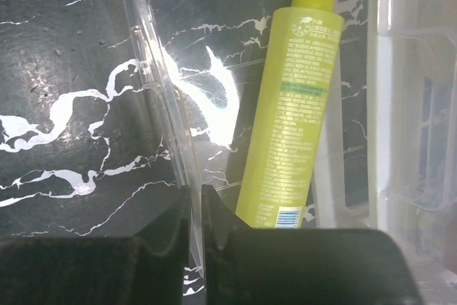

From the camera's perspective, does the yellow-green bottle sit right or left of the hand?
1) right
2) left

1

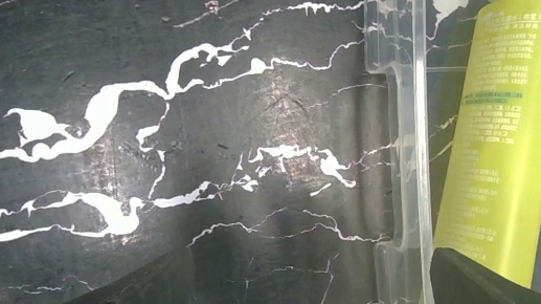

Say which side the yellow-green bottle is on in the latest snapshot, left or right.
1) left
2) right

2

